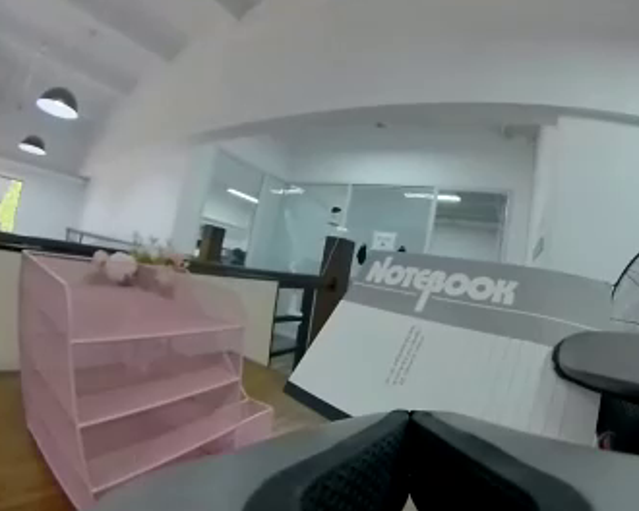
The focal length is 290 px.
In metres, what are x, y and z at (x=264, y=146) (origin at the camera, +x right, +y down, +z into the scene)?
(-0.827, -1.549, 4.200)

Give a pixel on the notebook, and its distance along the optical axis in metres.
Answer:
(448, 341), 0.173 metres

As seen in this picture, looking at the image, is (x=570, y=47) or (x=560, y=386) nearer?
(x=560, y=386)

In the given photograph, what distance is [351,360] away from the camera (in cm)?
21.5

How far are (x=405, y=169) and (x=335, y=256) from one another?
2.313 meters

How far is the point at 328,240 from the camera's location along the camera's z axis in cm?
190.3

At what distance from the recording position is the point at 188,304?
1.599 feet

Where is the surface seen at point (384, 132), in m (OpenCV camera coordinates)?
(0.820, -1.698, 3.784)

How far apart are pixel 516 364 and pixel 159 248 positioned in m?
0.744

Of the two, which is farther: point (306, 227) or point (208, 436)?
point (306, 227)

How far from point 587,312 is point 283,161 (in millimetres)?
4612

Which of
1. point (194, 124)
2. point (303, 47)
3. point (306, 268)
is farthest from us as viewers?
point (306, 268)

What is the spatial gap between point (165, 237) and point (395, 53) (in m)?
2.926

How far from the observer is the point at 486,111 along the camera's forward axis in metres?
1.435

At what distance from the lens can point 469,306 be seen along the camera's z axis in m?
0.176

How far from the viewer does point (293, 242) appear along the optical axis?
14.667 ft

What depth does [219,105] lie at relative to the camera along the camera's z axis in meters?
2.765

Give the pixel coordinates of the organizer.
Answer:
[128,376]

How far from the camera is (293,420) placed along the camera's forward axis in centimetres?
61.4
